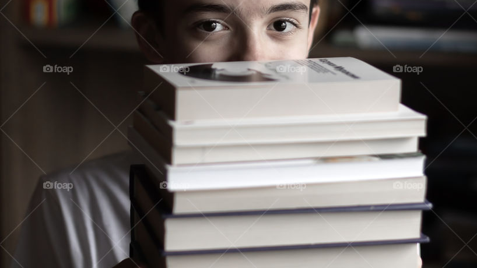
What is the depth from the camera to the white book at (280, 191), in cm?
110.5
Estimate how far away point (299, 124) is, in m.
1.089
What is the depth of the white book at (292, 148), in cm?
109.2
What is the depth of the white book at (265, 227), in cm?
110.7
